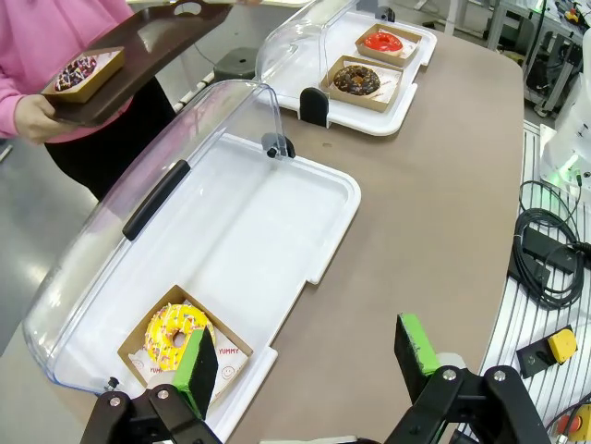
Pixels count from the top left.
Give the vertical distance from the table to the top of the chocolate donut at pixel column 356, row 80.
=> It reaches 3.6 centimetres.
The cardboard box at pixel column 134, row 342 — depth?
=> It's 39.4 centimetres away.
